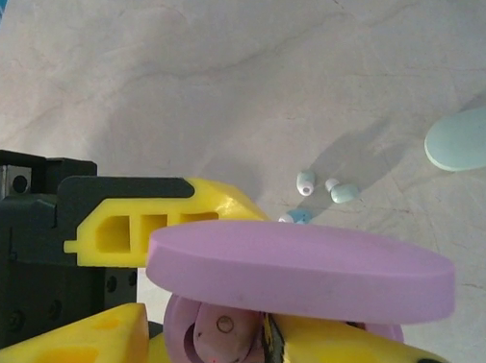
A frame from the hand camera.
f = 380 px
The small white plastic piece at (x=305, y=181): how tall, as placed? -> Its top is 2.0 centimeters up.
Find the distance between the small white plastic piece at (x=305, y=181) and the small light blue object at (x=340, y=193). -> Looks like 3.0 centimeters.
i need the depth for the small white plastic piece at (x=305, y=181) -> Around 32.3 centimeters.
